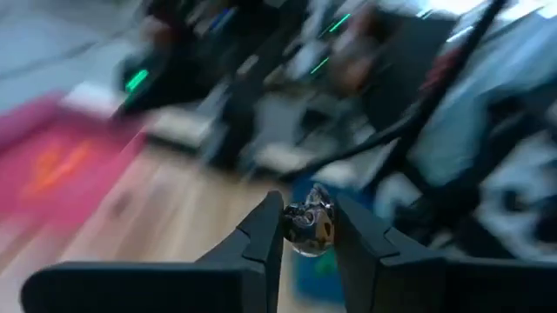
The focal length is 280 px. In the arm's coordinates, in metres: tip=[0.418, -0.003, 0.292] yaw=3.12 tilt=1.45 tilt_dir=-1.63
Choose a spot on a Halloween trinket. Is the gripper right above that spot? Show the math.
Halloween trinket: at (308, 228)
Going straight down, the gripper lands: below the picture
Gap right in the picture ≈ -0.002 m
Gap up in the picture ≈ -0.016 m (as if seen from straight overhead; perspective puts the point's pixel above the landing spot)
Picture right, in the arm's axes = (cos(yaw), sin(yaw)) = (cos(3.12), sin(3.12)) = (-1.000, 0.022)
Picture up, in the arm's axes = (-sin(yaw), cos(yaw)) = (-0.022, -1.000)
Move = gap right × picture right + gap up × picture up = -0.002 × (-1.000, 0.022) + (-0.016) × (-0.022, -1.000) = (0.002, 0.016) m
Target = tip + move = (0.418, -0.003) + (0.002, 0.016) = (0.420, 0.013) m
Length of the move = √(0.002² + 0.016²) = 0.016 m
Lined up (within 0.02 m)? 0.016 < 0.02, so yes
